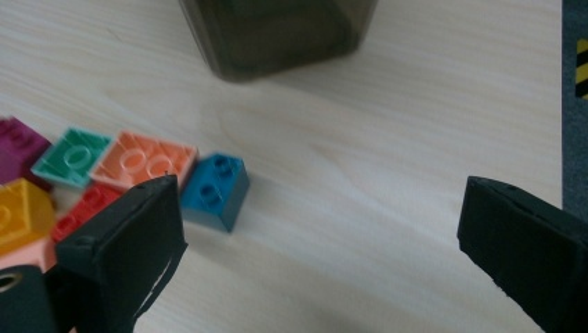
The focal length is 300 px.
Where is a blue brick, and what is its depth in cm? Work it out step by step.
Position in the image: (217, 189)
Edges: (203, 224), (226, 154)
Size in pixels = √((226 − 203)² + (224 − 154)²) = 74 px
True size ≈ 3.8 cm
Depth = focal length × true size ÷ size in pixels = 300 × 3.8 ÷ 74 = 15.4 cm
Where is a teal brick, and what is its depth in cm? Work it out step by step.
Position in the image: (71, 156)
Edges: (53, 145), (93, 167)
Size in pixels = √((93 − 53)² + (167 − 145)²) = 46 px
True size ≈ 2.6 cm
Depth = focal length × true size ÷ size in pixels = 300 × 2.6 ÷ 46 = 17.0 cm
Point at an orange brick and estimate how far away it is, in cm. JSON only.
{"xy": [144, 158], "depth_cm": 16.4}
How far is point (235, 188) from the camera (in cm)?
15.1
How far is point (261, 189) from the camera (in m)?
0.178
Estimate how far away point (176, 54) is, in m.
0.238
